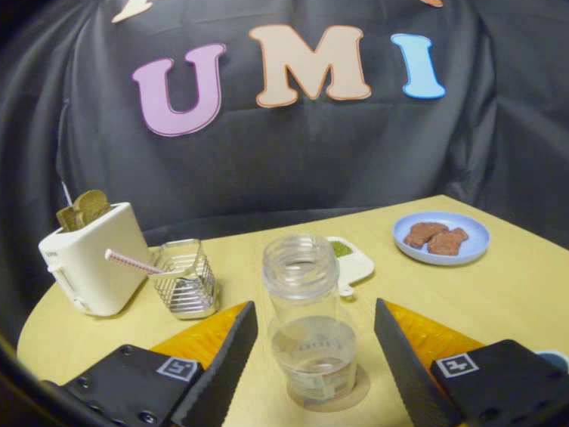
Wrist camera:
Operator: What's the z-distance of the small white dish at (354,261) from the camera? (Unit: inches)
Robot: Somewhere near 14.5 inches.
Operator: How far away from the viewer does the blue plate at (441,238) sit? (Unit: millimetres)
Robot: It's roughly 391 millimetres from the lens.
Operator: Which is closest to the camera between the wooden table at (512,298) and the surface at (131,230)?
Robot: I'd say the wooden table at (512,298).
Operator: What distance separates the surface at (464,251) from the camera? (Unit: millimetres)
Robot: I'd estimate 351 millimetres.
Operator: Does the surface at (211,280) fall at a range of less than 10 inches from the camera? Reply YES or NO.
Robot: NO
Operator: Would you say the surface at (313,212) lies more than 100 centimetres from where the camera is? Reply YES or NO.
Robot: NO
